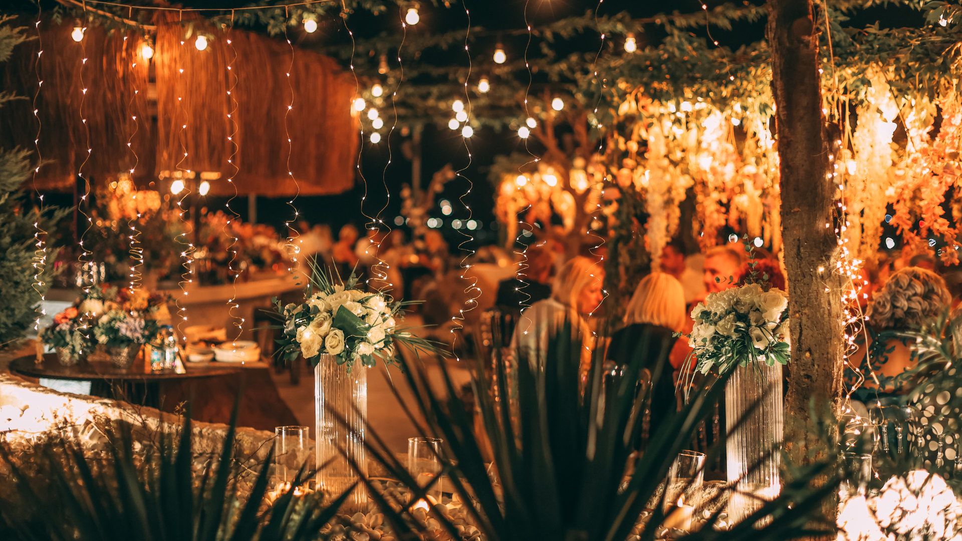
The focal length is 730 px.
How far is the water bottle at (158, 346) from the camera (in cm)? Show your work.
Endpoints: (161, 326), (158, 372)
Physical size ~ 24.5 cm
Apparent size = sqrt((161 - 158)**2 + (372 - 326)**2) = 46 px
Depth = focal length * physical size / apparent size = 730 * 24.5 / 46 = 388.8 cm
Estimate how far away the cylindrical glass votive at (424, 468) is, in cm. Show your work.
Endpoints: (430, 437), (430, 497)
Physical size ~ 16.9 cm
Apparent size = 497 - 437 = 60 px
Depth = focal length * physical size / apparent size = 730 * 16.9 / 60 = 205.6 cm
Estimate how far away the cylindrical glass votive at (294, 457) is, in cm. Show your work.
Endpoints: (291, 426), (291, 482)
Physical size ~ 15.8 cm
Apparent size = 482 - 426 = 56 px
Depth = focal length * physical size / apparent size = 730 * 15.8 / 56 = 206.0 cm
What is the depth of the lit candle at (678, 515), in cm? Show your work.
Endpoints: (683, 497), (663, 527)
Physical size ~ 7.3 cm
Apparent size = sqrt((683 - 663)**2 + (527 - 497)**2) = 36 px
Depth = focal length * physical size / apparent size = 730 * 7.3 / 36 = 148.0 cm
